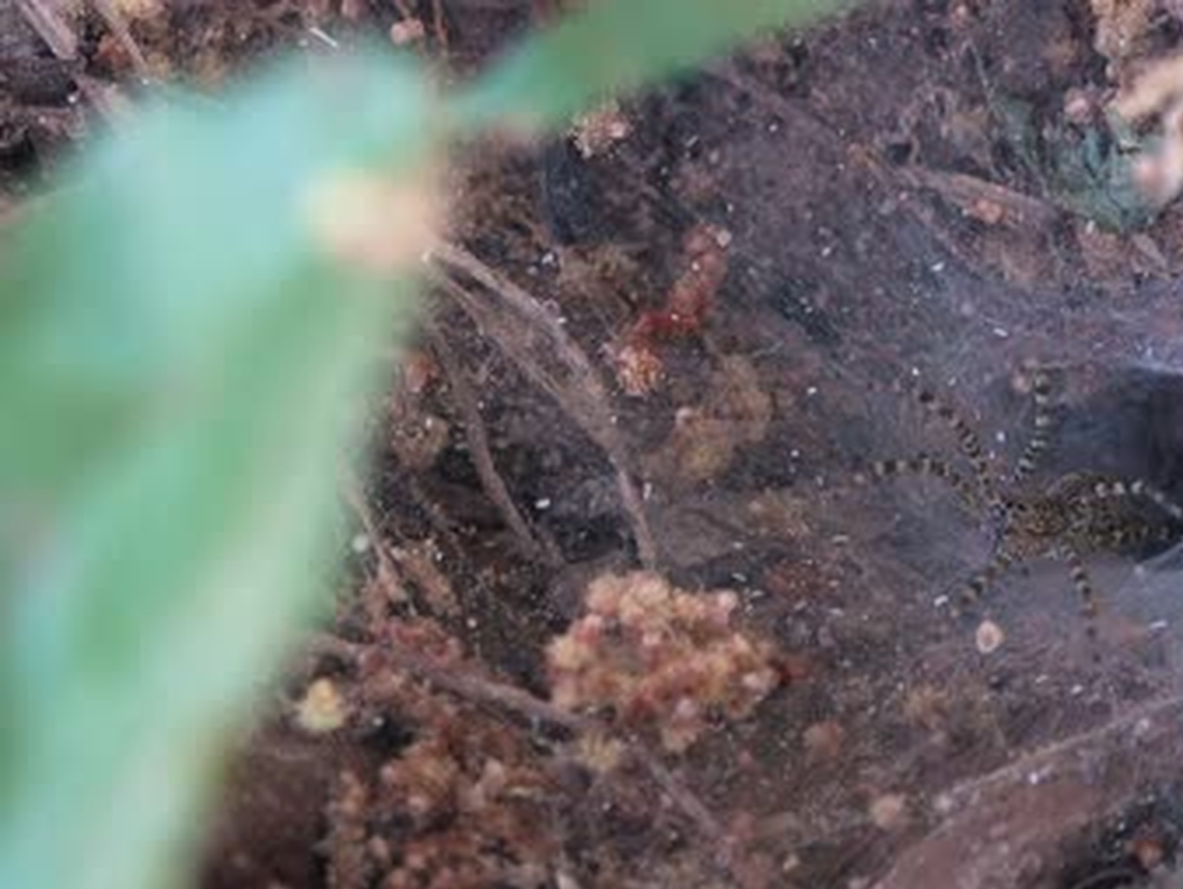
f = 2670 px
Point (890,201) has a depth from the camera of 33.2 cm.
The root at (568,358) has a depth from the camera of 31.1 cm.
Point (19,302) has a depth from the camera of 16.7 cm.
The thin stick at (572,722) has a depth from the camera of 27.2 cm.
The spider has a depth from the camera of 33.7 cm.
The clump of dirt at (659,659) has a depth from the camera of 27.3 cm.
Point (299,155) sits 16.4 cm from the camera.
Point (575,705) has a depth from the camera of 27.3 cm.
